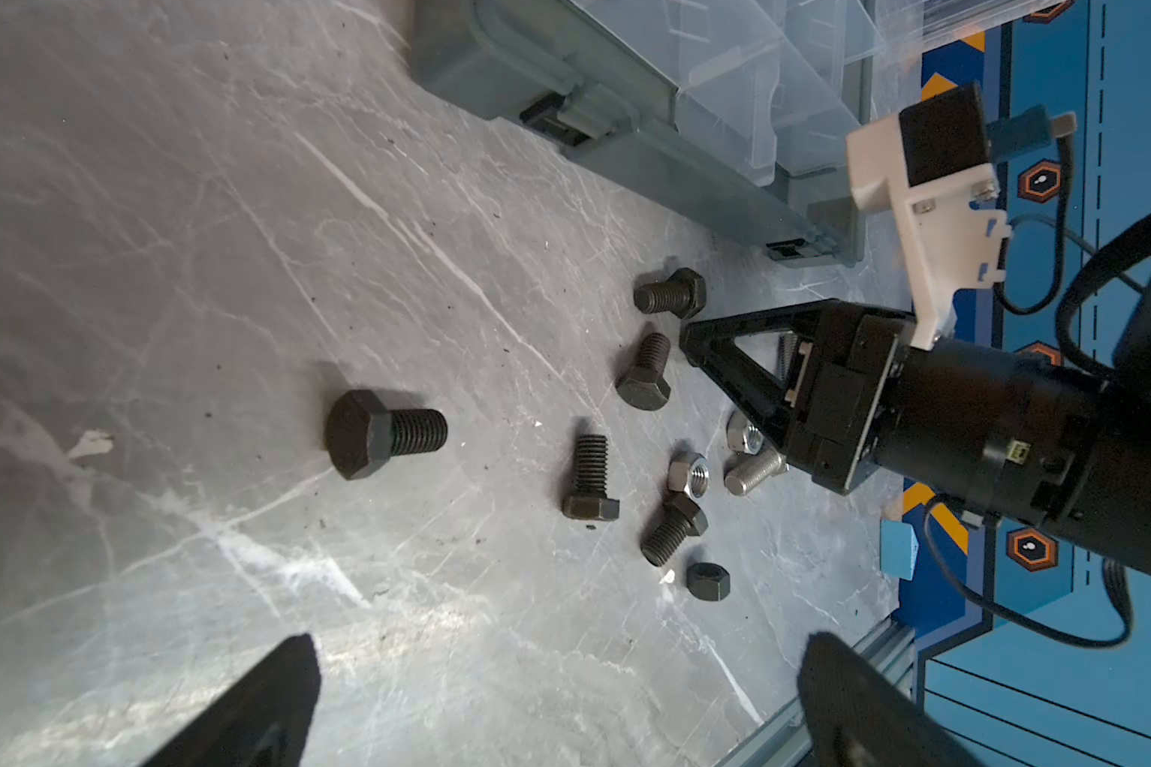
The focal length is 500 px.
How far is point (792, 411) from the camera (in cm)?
22.5
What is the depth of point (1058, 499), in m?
0.17
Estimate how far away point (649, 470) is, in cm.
26.3
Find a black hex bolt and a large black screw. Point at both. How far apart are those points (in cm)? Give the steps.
Black hex bolt: at (372, 433), depth ≈ 14.1 cm
Large black screw: at (677, 296), depth ≈ 24.7 cm
Difference across the image ≈ 12.1 cm
Depth difference = 24.7 - 14.1 = 10.6 cm
Distance = sqrt(difference across the image^2 + depth difference^2) = sqrt(12.1^2 + 10.6^2) = 16.1 cm
